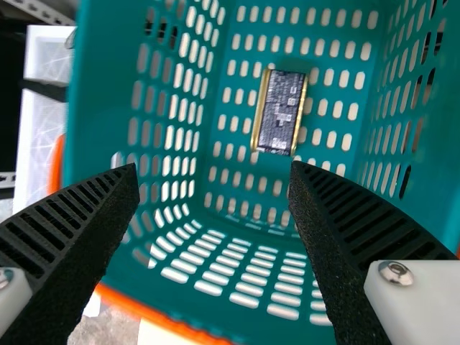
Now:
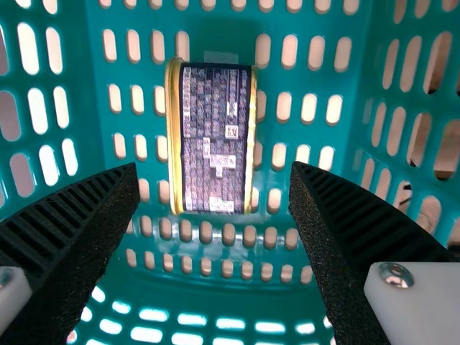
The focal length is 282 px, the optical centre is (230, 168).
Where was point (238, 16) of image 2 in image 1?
[303, 58]
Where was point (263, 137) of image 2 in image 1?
[308, 124]
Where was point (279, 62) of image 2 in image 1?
[322, 82]
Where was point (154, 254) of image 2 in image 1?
[224, 198]
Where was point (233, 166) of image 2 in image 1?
[289, 120]
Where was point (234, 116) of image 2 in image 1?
[294, 93]
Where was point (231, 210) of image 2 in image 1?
[284, 148]
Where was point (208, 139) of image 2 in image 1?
[278, 104]
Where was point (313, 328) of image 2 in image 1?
hidden
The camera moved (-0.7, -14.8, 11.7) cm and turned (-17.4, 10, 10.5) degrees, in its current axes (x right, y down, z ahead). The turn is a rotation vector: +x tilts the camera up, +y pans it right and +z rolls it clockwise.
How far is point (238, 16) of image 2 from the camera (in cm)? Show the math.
In image 1: (303, 58)
Lens distortion: small
With the camera's turn undone = (303, 58) rotated by (17.4, -10, -10.5) degrees = (228, -63)
Shift in y = -63 − 16 = -79 px
Pixels from centre = -63 − 168 = -231 px
Depth = (focal length × move down − pixels from centre × move ahead) / shift = (282 × (-14.8) − (-231) × 11.7) / (-79) = (-4173.6 − (-2702.7)) / (-79) = -1470.9 / (-79) = 18.6 cm
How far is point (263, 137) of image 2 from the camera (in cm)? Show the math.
In image 1: (308, 124)
Lens distortion: small
With the camera's turn undone = (308, 124) rotated by (17.4, -10, -10.5) degrees = (244, 22)
Shift in y = 22 − 137 = -115 px
Pixels from centre = 22 − 168 = -146 px
Depth = (focal length × move down − pixels from centre × move ahead) / shift = (282 × (-14.8) − (-146) × 11.7) / (-115) = (-4173.6 − (-1708.2)) / (-115) = -2465.4 / (-115) = 21.4 cm
